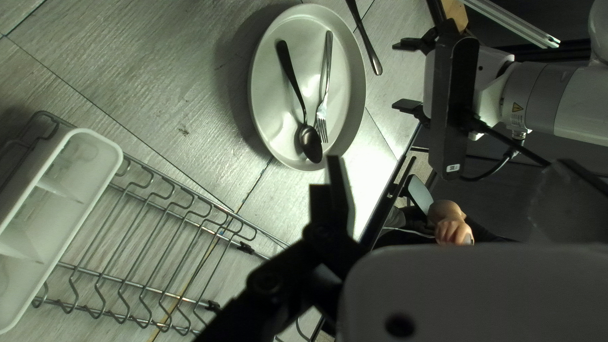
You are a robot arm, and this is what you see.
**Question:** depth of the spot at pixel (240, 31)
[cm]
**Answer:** 45.7cm from the camera.

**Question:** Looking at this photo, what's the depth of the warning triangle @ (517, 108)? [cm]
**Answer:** Maybe 40.1cm.

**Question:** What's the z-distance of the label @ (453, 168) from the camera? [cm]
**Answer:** Around 43.4cm.

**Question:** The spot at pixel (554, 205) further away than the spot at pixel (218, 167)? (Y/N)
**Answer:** N

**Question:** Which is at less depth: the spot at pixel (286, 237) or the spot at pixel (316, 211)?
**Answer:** The nearer one is the spot at pixel (316, 211).

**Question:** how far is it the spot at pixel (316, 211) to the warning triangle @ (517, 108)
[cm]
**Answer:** Close to 38.4cm.

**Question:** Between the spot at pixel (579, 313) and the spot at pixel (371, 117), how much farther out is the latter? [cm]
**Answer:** About 62.3cm.

